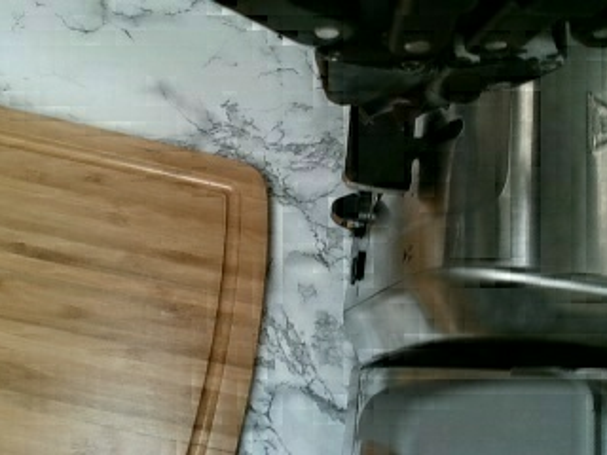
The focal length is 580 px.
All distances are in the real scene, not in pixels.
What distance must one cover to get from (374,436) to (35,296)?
0.252m

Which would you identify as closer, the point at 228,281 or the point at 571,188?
the point at 571,188

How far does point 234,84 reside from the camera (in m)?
0.401

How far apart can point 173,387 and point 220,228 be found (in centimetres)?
9.7

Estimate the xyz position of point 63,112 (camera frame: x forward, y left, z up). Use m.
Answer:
(0.381, 0.158, 0.076)

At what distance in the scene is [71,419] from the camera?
317 millimetres

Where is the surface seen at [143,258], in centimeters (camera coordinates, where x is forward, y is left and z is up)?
(34.5, 9.5, -1.9)

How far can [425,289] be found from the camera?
0.223 m

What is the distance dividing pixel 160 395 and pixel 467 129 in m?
0.220

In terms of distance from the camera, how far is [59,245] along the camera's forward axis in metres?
0.341

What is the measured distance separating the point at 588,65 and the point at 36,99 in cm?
32.7

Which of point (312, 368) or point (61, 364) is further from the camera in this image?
point (312, 368)

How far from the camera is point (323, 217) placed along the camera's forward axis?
0.385 meters

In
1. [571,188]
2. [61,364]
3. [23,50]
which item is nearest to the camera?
[571,188]

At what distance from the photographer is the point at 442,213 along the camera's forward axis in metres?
0.218

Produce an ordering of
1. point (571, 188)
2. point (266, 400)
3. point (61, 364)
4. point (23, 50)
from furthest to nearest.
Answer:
1. point (23, 50)
2. point (266, 400)
3. point (61, 364)
4. point (571, 188)

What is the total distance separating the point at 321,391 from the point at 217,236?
0.113 meters

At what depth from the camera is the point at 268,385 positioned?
35.3 centimetres

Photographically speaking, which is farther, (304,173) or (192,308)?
(304,173)

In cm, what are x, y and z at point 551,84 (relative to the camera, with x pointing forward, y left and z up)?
(20.8, -8.7, 5.0)

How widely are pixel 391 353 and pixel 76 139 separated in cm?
23.0

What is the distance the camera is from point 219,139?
0.390 metres

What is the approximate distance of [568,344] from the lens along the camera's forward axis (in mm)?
199
